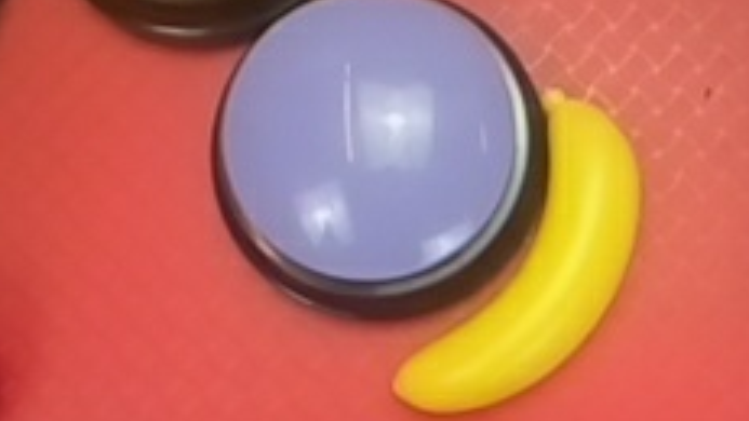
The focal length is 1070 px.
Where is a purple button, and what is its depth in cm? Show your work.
Position in the image: (380, 137)
Opposite edges: (215, 150), (543, 150)
Apparent size = 543 − 215 = 328 px
True size ≈ 8.1 cm
Distance from the camera = focal length × true size ÷ apparent size = 1070 × 8.1 ÷ 328 = 26.4 cm
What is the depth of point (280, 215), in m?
0.257
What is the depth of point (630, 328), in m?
0.288
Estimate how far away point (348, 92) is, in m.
0.256
